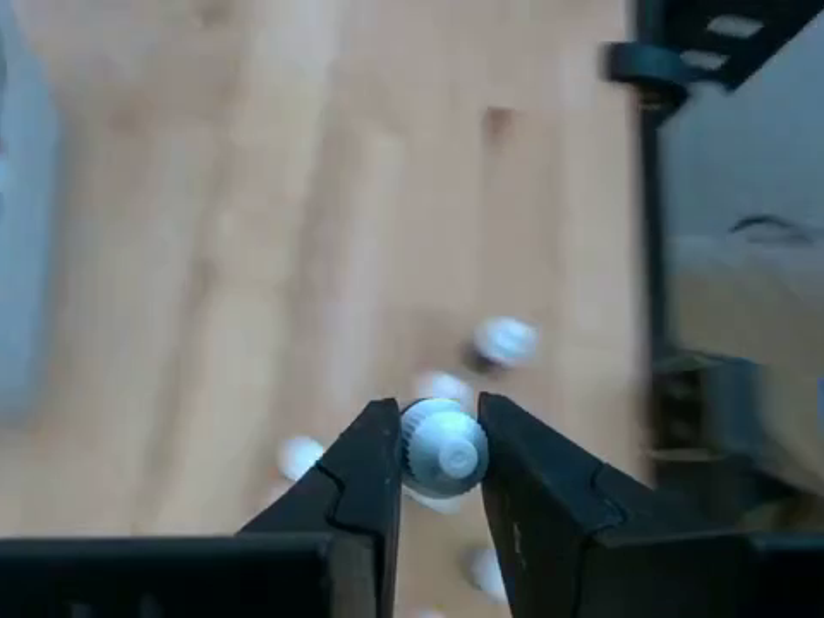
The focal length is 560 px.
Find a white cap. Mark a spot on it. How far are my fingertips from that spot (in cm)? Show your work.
Where the fingertips would meet: pixel (433, 412), depth ≈ 11.0 cm
White cap: pixel (505, 337), depth ≈ 24.2 cm
Ahead = object depth − fingertip depth = 24.2 − 11.0 = 13.2 cm
Right of the fingertips ≈ 4.4 cm
Down from the fingertips ≈ -1.0 cm
Straight-line distance = √(ahead² + right² + down²) = √(13.2² + 4.4² + (-1.0)²) = 13.9 cm
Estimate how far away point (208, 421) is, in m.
0.26
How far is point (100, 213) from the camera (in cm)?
28.0
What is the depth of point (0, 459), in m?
0.24
